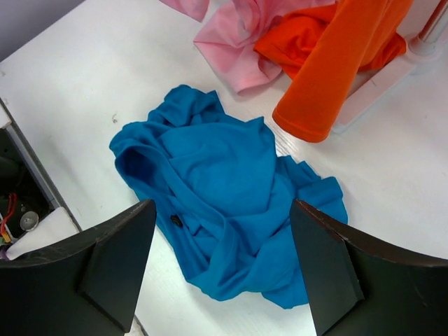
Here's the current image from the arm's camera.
remaining gripper advance to the crumpled bright-blue cloth t-shirt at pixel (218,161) = 15.6 cm
the crumpled bright-blue cloth t-shirt side-to-side offset relative to the gripper = left: 0.6 cm
